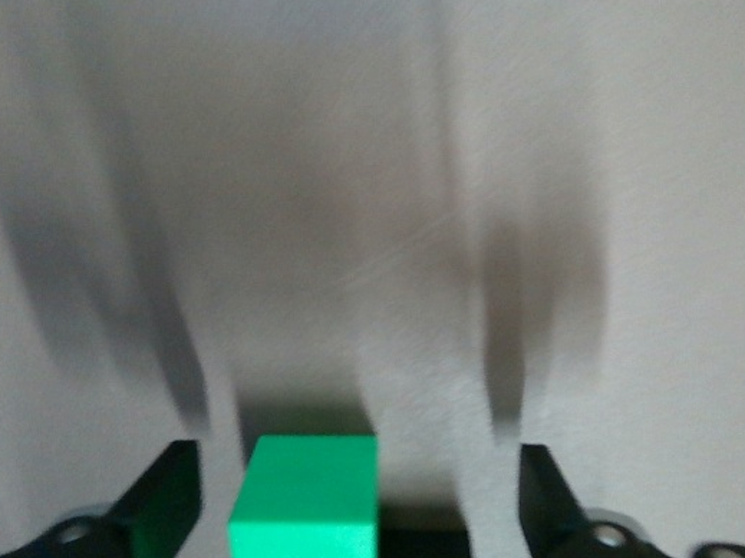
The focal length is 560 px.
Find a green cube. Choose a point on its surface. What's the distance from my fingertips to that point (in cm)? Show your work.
Where the fingertips would meet: at (361, 480), depth ≈ 16.4 cm
Green cube: at (303, 521), depth ≈ 12.6 cm
Ahead = object depth - fingertip depth = 12.6 - 16.4 = -3.8 cm
Right of the fingertips ≈ -1.1 cm
Down from the fingertips ≈ -0.5 cm
Total distance = √(ahead² + right² + down²) = √((-3.8)² + (-1.1)² + (-0.5)²) = 4.0 cm
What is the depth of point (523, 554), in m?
0.168
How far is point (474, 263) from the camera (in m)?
0.145
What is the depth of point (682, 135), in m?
0.134
